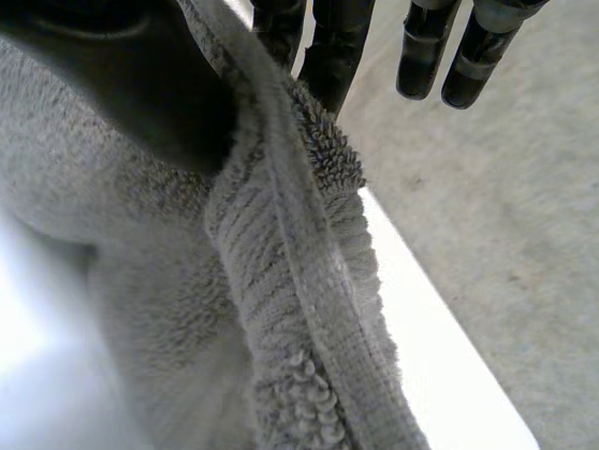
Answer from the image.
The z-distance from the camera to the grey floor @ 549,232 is 596 millimetres.
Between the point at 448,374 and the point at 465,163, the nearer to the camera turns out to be the point at 448,374.
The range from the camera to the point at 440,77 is 654 millimetres.
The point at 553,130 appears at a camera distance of 580 millimetres.
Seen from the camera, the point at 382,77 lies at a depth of 706 millimetres.
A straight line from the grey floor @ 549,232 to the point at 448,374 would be 243 millimetres long.
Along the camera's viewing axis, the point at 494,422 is 565 millimetres out.
